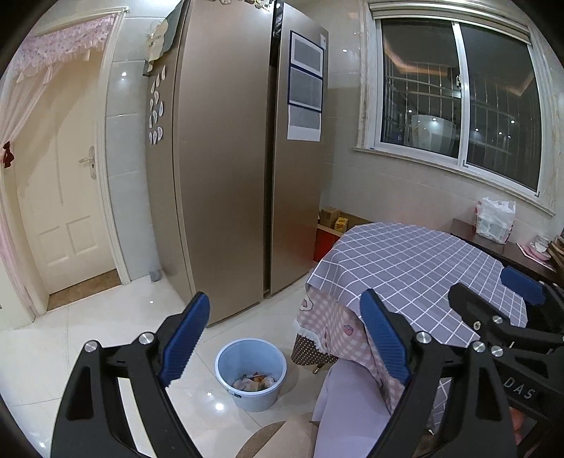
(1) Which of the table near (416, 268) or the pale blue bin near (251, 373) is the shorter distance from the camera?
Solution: the table
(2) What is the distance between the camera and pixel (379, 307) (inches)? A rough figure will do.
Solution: 4 in
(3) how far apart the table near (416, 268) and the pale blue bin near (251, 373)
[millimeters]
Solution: 798 mm
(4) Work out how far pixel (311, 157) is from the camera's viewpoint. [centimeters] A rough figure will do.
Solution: 119 cm
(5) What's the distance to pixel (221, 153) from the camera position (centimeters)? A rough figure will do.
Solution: 79 cm
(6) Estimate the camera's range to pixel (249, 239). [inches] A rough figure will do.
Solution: 42 in
